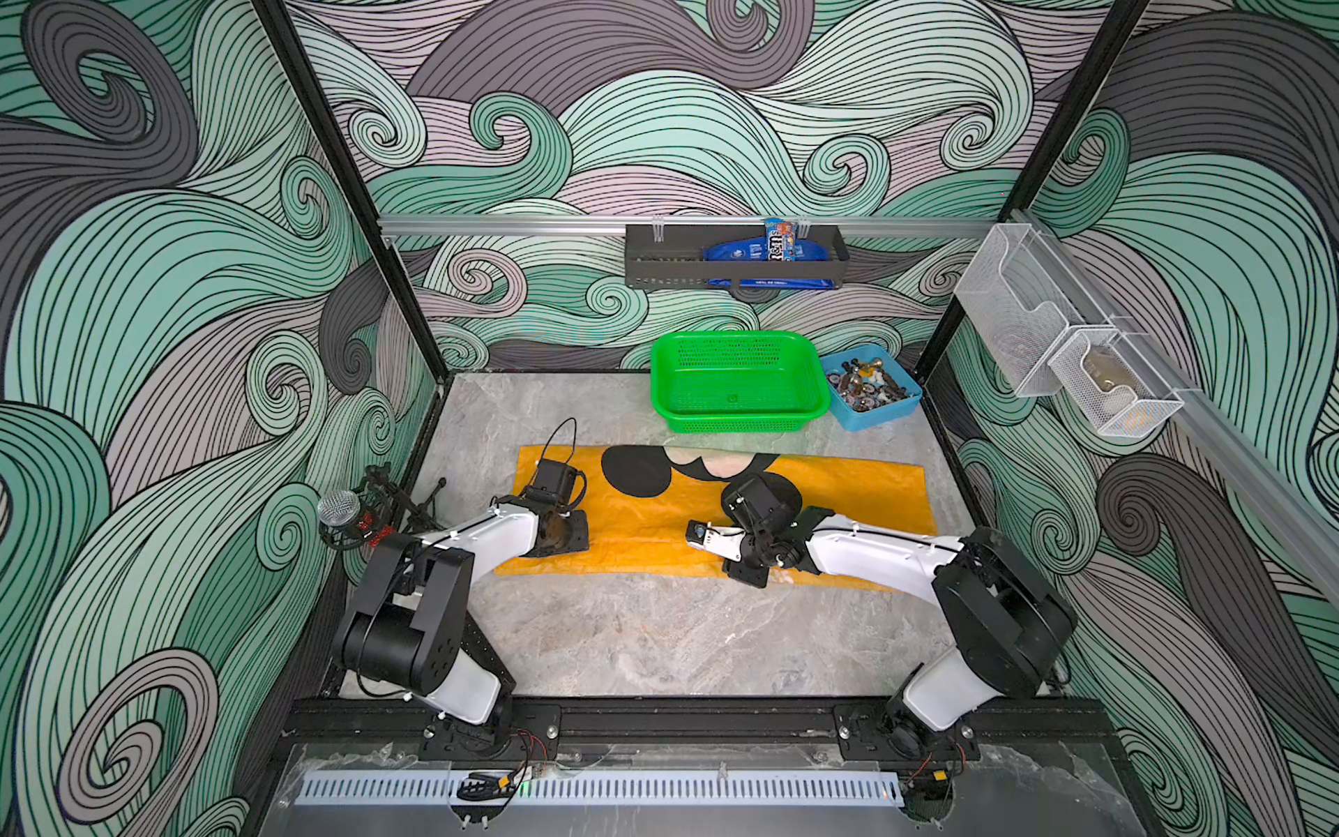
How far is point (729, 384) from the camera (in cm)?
122.2
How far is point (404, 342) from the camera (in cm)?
111.8
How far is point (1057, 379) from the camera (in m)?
0.735
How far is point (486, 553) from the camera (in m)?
0.556
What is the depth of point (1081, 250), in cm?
81.3
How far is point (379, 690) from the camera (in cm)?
78.9
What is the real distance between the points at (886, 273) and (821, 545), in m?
0.708
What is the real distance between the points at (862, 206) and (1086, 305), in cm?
39.7
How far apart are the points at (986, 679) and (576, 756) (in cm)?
55.2
